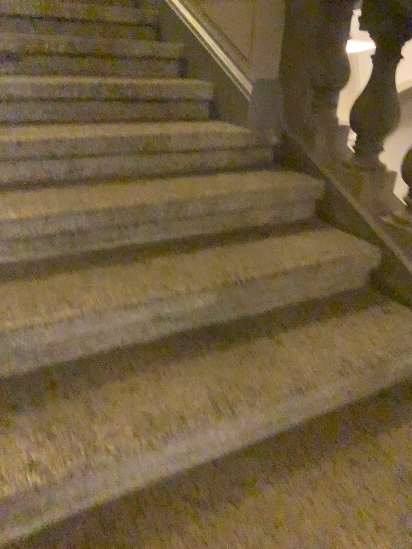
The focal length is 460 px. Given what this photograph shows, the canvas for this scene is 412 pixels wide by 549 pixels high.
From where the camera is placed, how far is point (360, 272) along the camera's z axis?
1613mm

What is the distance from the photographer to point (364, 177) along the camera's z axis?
173 cm

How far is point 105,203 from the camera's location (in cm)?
145

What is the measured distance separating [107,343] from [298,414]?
21.8 inches

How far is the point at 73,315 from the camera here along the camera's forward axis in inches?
45.3

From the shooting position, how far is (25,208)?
1.34 metres

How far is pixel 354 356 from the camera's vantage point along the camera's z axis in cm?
128

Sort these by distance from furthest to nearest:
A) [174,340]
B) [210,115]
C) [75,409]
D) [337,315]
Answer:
[210,115] → [337,315] → [174,340] → [75,409]

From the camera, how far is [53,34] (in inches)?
79.9

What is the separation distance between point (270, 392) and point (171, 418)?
0.26 m

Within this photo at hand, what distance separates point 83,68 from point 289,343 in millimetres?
1532

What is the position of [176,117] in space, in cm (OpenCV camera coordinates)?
(-12, -63, 193)

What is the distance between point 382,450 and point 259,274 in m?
0.57

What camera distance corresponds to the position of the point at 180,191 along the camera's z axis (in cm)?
155

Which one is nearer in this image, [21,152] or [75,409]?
[75,409]

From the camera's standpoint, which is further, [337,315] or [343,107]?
[343,107]

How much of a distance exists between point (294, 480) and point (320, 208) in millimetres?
1053

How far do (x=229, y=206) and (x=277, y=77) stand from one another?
68 centimetres

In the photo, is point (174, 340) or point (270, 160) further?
point (270, 160)

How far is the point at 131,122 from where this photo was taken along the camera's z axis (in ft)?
5.94

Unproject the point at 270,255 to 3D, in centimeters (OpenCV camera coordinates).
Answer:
(21, -4, 147)

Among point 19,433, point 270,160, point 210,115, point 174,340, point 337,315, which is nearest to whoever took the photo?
point 19,433

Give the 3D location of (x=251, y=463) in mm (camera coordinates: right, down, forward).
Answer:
(107, 454, 1070)
